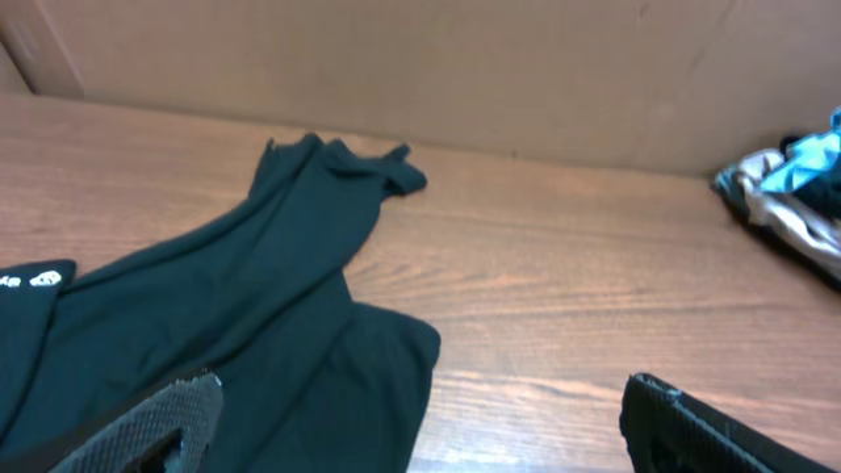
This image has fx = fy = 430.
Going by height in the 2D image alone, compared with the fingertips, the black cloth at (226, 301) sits higher.
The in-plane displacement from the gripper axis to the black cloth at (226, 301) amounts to 17cm to the left and 14cm down.
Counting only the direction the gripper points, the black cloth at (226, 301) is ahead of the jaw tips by 23cm.
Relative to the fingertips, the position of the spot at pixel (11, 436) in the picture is lower.
